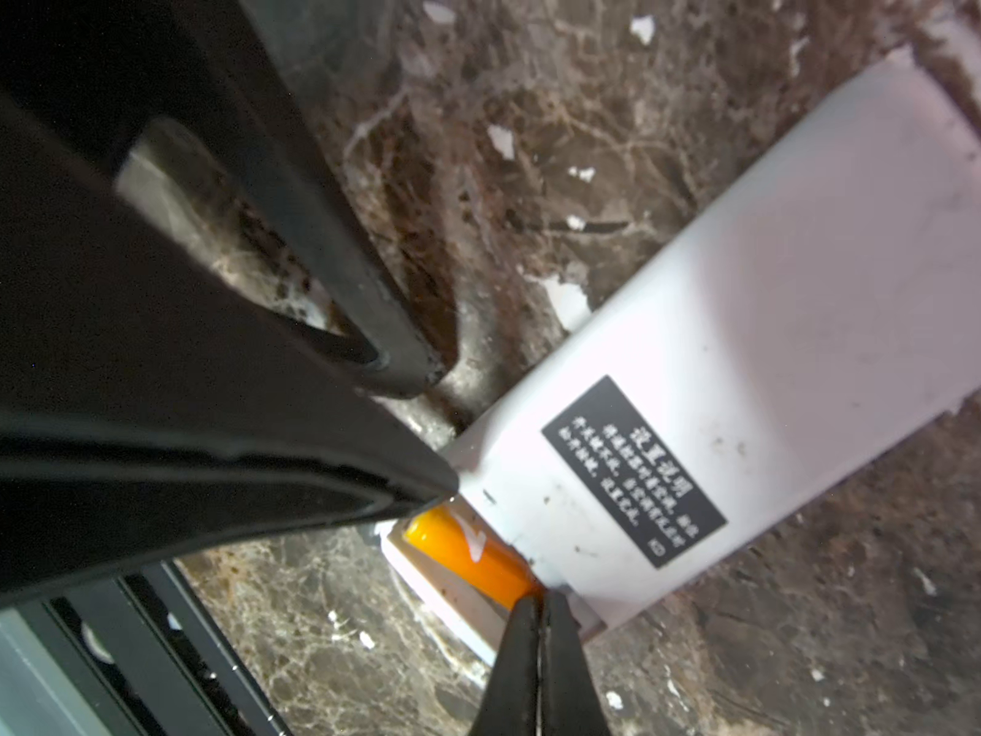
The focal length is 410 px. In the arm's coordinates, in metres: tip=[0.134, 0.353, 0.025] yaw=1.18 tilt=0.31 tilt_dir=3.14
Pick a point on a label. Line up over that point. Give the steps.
Label: pixel (599, 435)
Going straight down, the gripper lands at: (538, 576)
Error right in the picture: about 0.015 m
Error up in the picture: about 0.043 m
Picture right, in the arm's axes = (cos(yaw), sin(yaw)) = (cos(1.18), sin(1.18)) = (0.381, 0.925)
Picture up, in the arm's axes = (-sin(yaw), cos(yaw)) = (-0.925, 0.381)
Move = error right * picture right + error up * picture up = 0.015 * (0.381, 0.925) + 0.043 * (-0.925, 0.381) = (-0.034, 0.030) m
Target = tip + move = (0.134, 0.353) + (-0.034, 0.030) = (0.100, 0.383) m
Distance to move = sqrt((-0.034)^2 + 0.030^2) = 0.045 m
Lined up already (within 0.02 m)? 0.045 >= 0.02, so no
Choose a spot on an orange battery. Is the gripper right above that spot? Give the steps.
Orange battery: pixel (449, 538)
Going straight down, the gripper lands at: (538, 576)
Error right in the picture: about -0.017 m
Error up in the picture: about 0.019 m
Picture right, in the arm's axes = (cos(yaw), sin(yaw)) = (cos(1.18), sin(1.18)) = (0.381, 0.925)
Picture up, in the arm's axes = (-sin(yaw), cos(yaw)) = (-0.925, 0.381)
Move = error right * picture right + error up * picture up = -0.017 * (0.381, 0.925) + 0.019 * (-0.925, 0.381) = (-0.024, -0.008) m
Target = tip + move = (0.134, 0.353) + (-0.024, -0.008) = (0.110, 0.345) m
Distance to move = sqrt((-0.024)^2 + (-0.008)^2) = 0.025 m
Lined up (within 0.02 m)? 0.025 >= 0.02, so no
